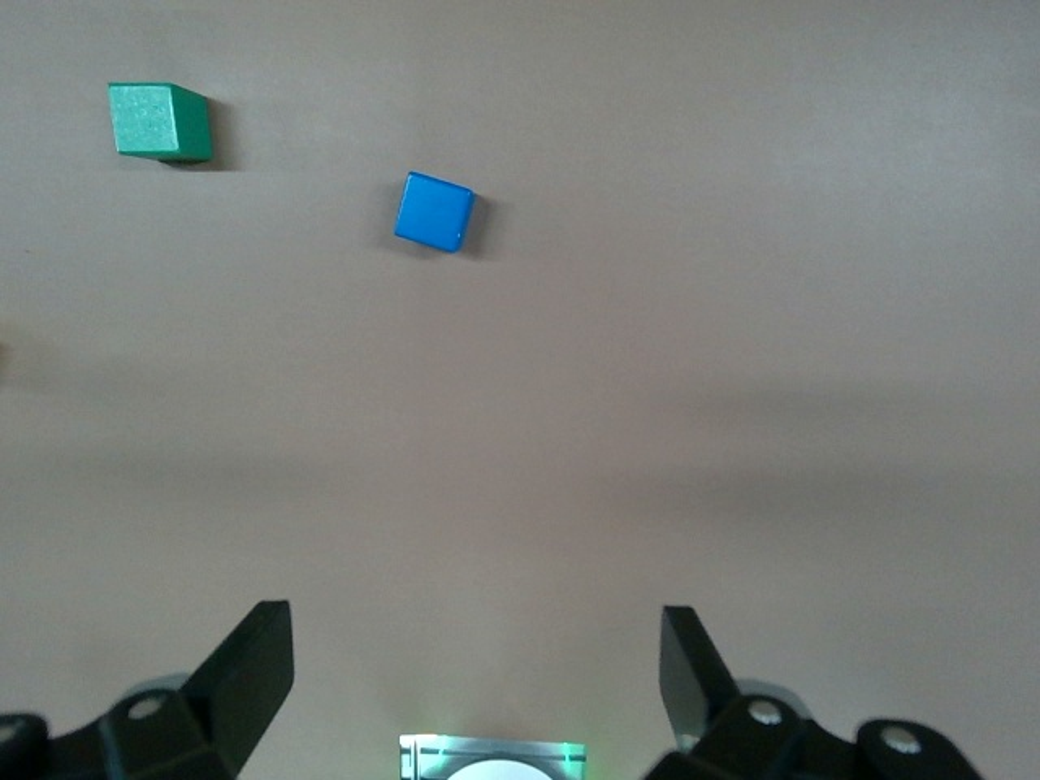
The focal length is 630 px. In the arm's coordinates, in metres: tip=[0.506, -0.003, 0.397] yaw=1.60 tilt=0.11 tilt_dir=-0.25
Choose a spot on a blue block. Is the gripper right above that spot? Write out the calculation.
Blue block: at (433, 213)
Spot straight below the gripper: (520, 359)
Offset right in the picture ≈ -0.064 m
Offset up in the picture ≈ 0.121 m
Picture right, in the arm's axes = (cos(yaw), sin(yaw)) = (cos(1.60), sin(1.60)) = (-0.029, 1.000)
Picture up, in the arm's axes = (-sin(yaw), cos(yaw)) = (-1.000, -0.029)
Move = offset right × picture right + offset up × picture up = -0.064 × (-0.029, 1.000) + 0.121 × (-1.000, -0.029) = (-0.119, -0.068) m
New position = tip + move = (0.506, -0.003) + (-0.119, -0.068) = (0.387, -0.071) m
Distance to move = √((-0.119)² + (-0.068)²) = 0.137 m
Lined up (within 0.02 m)? 0.137 ≥ 0.02, so no
